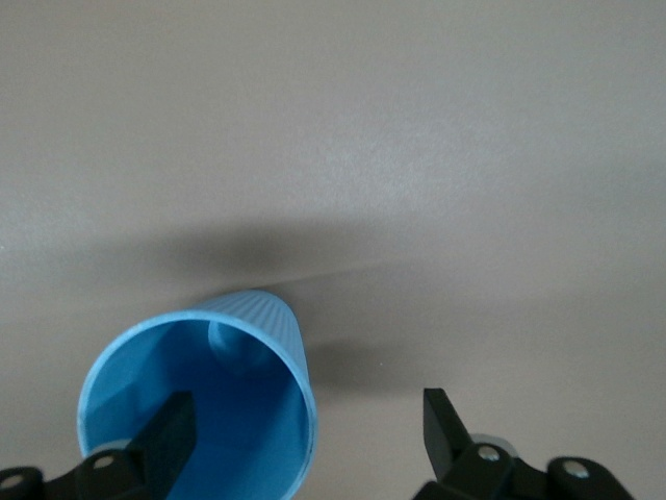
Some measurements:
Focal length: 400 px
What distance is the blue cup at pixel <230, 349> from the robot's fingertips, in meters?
~0.098 meters
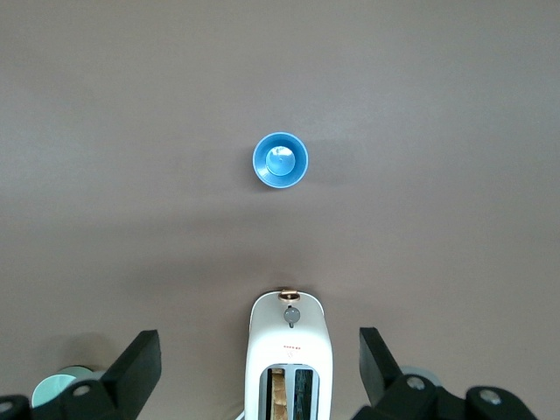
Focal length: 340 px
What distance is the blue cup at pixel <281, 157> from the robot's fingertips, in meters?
~0.442 meters
